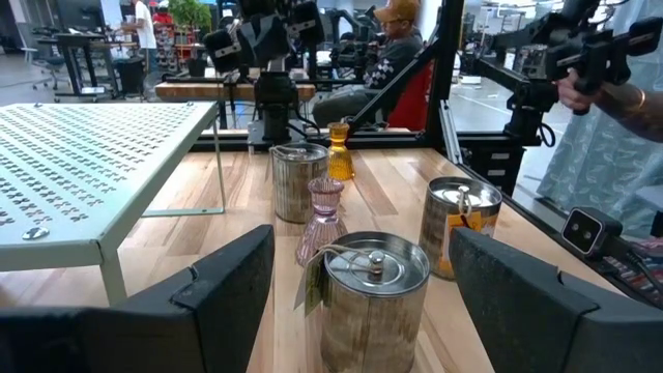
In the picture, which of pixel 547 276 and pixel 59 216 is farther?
pixel 59 216

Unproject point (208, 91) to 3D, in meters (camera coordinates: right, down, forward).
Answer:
(-0.604, -0.470, 1.609)

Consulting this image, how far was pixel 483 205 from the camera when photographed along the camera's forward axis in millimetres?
350

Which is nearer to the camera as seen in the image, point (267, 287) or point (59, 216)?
point (267, 287)

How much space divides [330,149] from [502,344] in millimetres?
587

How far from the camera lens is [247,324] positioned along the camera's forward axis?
83 millimetres

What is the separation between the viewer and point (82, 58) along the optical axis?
353.0 centimetres

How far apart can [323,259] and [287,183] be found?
0.221 metres

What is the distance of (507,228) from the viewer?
486 mm

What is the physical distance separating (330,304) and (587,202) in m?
2.810

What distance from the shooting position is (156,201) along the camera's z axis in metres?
0.524

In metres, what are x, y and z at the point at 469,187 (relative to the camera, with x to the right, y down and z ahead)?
(0.153, -0.003, 0.377)

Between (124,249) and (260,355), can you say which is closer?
(260,355)

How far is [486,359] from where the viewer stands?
0.289 m

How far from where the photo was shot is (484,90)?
4.065 meters

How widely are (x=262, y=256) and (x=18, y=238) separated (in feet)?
0.505

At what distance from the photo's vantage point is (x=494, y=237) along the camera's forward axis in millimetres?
463

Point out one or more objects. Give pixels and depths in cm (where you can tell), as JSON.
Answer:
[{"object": "person", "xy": [388, 47]}, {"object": "silver holder", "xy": [373, 285], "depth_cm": 23.3}]
